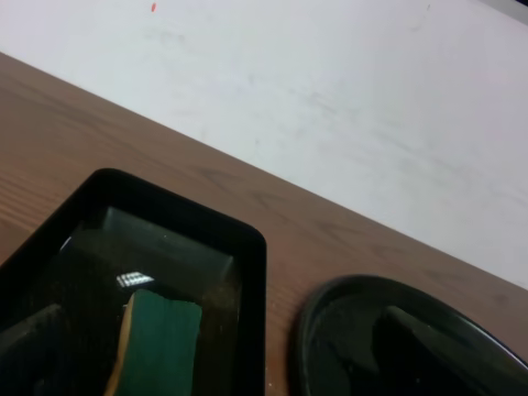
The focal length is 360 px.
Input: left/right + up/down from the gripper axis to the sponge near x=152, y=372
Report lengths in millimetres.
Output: 43 millimetres left, 123 millimetres down
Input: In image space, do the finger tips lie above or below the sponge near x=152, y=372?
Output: Above
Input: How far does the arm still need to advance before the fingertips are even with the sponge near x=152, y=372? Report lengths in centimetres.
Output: Approx. 8.1 centimetres
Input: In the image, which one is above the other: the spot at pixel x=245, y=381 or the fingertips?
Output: The fingertips
